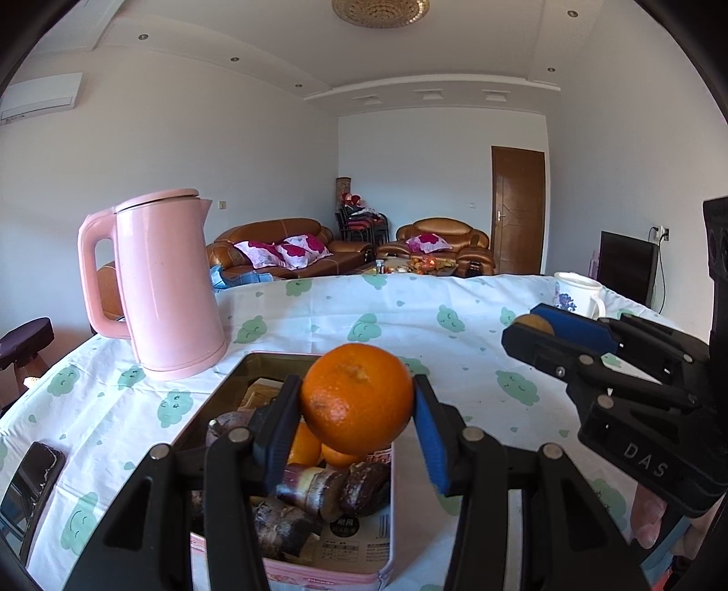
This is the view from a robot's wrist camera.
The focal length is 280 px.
- What would the coordinates of the pink kettle be in the camera's reference frame (x right, y down, z forward), in m?
= -0.219, 0.017, 0.281
